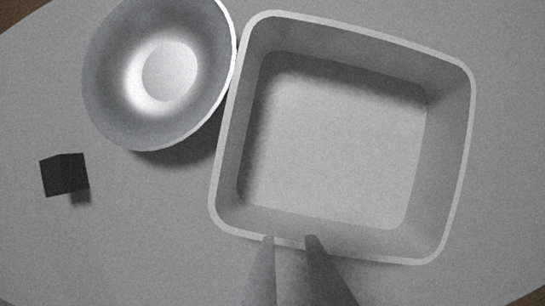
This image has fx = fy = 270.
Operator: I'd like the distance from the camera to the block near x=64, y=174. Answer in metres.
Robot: Roughly 0.226 m.
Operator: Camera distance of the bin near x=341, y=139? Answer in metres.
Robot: Roughly 0.242 m.
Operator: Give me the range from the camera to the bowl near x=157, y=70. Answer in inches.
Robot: Roughly 9.8 in.
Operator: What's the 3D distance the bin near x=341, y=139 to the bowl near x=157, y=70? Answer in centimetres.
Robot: Roughly 19.3 cm.
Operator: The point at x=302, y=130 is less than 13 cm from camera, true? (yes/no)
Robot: No.
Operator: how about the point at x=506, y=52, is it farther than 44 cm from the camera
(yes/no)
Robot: No.
